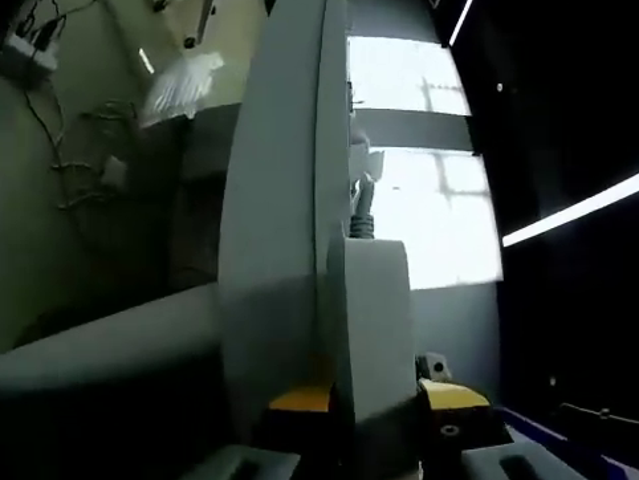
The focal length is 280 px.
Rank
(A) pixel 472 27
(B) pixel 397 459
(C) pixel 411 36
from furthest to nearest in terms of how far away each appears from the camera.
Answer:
1. (C) pixel 411 36
2. (A) pixel 472 27
3. (B) pixel 397 459

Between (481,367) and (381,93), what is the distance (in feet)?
12.749

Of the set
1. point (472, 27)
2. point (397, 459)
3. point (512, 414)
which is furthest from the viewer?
point (472, 27)

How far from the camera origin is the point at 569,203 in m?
1.793

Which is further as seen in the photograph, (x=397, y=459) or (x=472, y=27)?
(x=472, y=27)

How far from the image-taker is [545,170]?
2084 mm

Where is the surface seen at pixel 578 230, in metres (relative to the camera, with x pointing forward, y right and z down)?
(1.760, 2.373, -0.136)

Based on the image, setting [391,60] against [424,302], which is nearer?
[424,302]

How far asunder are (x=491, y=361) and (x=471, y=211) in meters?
1.931

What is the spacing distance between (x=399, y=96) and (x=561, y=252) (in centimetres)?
289.3

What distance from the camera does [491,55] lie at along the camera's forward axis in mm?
2597

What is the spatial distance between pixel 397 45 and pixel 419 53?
1.276 feet

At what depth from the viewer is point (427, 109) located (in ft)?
11.011

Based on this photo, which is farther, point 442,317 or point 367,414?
point 442,317

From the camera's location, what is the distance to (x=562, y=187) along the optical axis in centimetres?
186.3

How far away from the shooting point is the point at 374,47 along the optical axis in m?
3.632

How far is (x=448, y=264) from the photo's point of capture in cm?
300.3

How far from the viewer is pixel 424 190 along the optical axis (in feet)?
10.438

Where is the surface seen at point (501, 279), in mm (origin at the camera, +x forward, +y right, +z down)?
(2895, 2231, 473)

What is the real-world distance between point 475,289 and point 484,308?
0.269 metres

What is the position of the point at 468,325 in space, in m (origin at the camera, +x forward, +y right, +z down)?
(2.849, 1.736, 1.016)

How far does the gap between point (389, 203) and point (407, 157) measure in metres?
0.675

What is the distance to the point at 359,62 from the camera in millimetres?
3586
